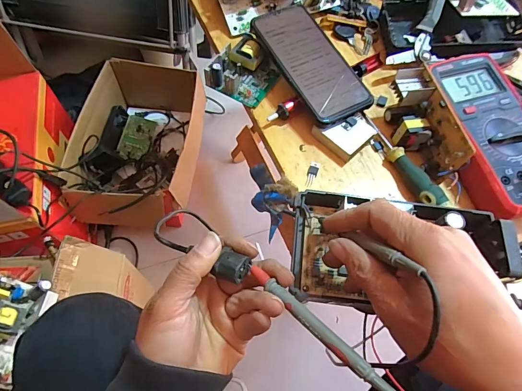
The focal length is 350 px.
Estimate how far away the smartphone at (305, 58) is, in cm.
40.4
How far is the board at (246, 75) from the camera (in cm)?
41.8
